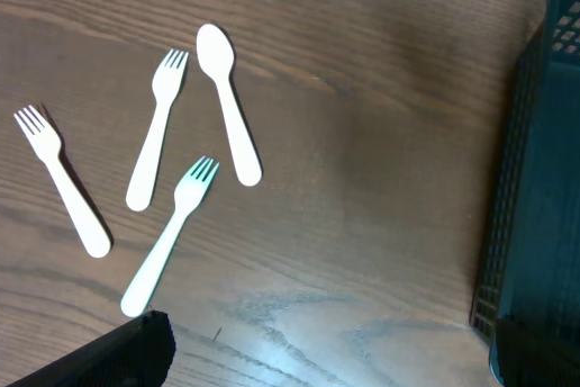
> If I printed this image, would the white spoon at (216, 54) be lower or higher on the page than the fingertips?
higher
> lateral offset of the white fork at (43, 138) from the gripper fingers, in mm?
left: 275
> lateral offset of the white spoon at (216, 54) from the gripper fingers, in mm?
left: 109
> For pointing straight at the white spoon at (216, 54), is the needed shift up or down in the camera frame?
up
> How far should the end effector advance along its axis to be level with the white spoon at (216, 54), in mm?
306
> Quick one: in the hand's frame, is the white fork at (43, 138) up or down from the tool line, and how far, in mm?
down: 25
